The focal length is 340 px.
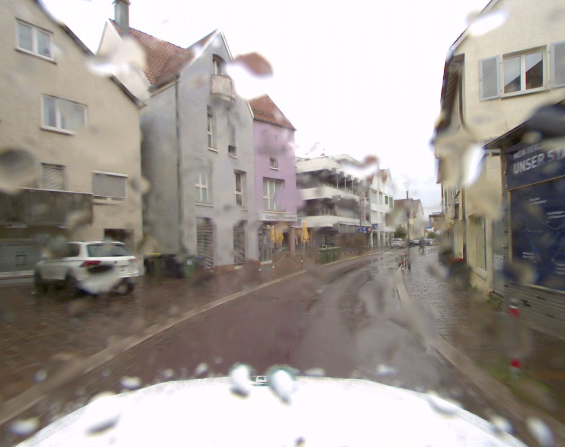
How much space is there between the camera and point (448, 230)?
970 inches

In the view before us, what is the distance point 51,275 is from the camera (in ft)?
32.5

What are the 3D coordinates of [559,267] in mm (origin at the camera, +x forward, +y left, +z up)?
(5841, -4435, -719)

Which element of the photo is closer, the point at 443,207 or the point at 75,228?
the point at 75,228

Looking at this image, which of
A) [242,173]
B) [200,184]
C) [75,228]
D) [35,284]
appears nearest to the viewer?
[35,284]

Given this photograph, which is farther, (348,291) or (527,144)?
(348,291)

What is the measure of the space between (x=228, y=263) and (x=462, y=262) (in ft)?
36.3

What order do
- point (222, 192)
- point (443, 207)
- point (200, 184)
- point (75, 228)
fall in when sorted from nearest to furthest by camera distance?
point (75, 228)
point (200, 184)
point (222, 192)
point (443, 207)

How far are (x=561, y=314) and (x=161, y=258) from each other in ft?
46.8

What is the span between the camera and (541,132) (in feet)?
20.5

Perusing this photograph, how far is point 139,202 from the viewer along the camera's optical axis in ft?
53.3

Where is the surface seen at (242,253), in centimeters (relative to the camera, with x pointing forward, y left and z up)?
(2017, 248, -180)

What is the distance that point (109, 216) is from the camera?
15033 mm

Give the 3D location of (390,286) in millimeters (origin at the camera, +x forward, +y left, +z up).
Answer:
(12443, -3771, -2246)

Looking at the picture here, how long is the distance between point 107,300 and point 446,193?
77.6 feet

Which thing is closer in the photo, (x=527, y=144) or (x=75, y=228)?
(x=527, y=144)

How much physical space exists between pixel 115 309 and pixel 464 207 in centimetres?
1317

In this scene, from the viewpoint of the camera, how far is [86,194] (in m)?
12.6

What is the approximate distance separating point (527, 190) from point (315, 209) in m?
38.2

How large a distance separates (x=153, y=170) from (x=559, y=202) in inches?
630

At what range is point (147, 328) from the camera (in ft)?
19.2

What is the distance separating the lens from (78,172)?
555 inches

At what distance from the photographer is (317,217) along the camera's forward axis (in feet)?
143
